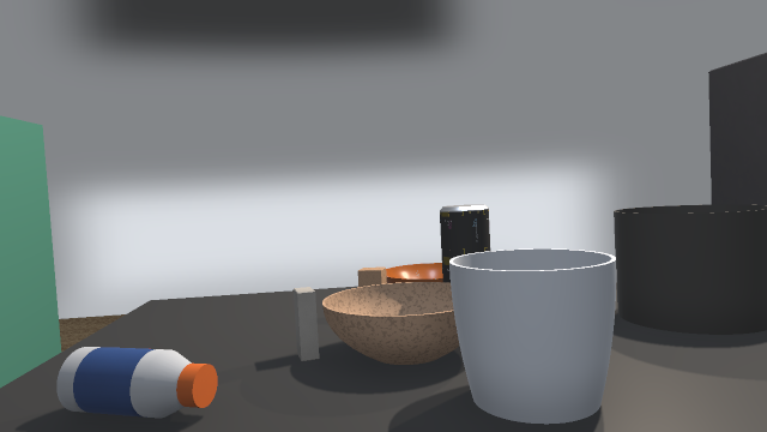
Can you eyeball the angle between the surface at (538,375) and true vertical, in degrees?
approximately 9 degrees
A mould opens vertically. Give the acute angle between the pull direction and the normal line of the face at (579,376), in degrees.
approximately 80 degrees
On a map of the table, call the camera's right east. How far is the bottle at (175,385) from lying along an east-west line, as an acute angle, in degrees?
approximately 16 degrees
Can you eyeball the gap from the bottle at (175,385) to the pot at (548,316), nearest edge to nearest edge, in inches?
approximately 7.1 in
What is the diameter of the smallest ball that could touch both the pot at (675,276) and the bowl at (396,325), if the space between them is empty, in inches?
approximately 6.8 in
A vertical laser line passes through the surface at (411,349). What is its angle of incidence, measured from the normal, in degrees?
approximately 46 degrees
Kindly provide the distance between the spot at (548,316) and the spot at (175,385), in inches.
approximately 10.1 in
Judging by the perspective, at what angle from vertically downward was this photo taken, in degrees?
approximately 87 degrees
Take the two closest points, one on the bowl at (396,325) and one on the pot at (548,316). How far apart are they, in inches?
approximately 0.7 in
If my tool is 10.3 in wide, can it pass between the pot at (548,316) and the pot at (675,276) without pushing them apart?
no
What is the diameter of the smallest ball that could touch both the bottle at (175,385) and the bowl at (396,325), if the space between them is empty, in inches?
approximately 4.3 in
